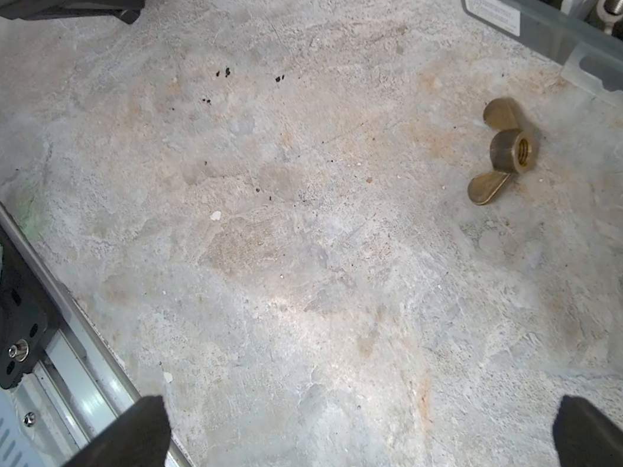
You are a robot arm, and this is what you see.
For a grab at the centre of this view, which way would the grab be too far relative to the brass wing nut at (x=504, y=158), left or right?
left
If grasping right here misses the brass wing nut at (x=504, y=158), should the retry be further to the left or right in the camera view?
right
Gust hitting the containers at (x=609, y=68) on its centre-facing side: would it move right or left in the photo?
right
